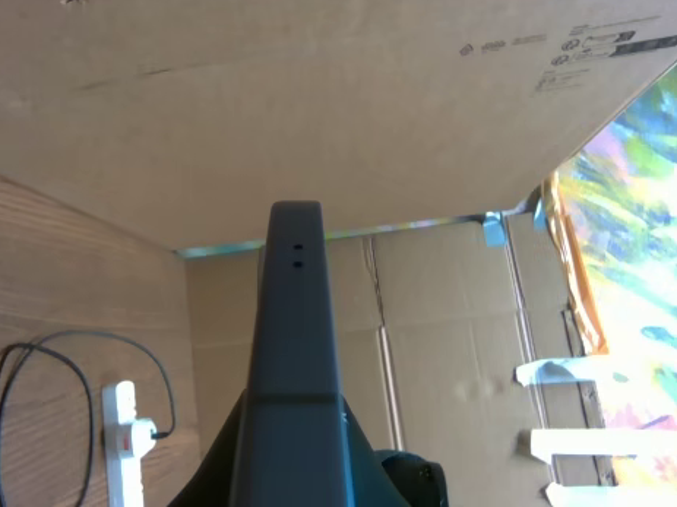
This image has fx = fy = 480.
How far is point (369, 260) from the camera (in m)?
1.09
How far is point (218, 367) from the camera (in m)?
1.10
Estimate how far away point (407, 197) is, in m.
0.87
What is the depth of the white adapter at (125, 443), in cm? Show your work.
Real span ≈ 7.1 cm
Endpoints: (104, 444), (155, 442)
Span in the image = √((155 - 104)² + (444 - 442)²) = 51 px
Distance from the camera = focal length · real span / span in the image = 480 · 7.1 / 51 = 66.8 cm
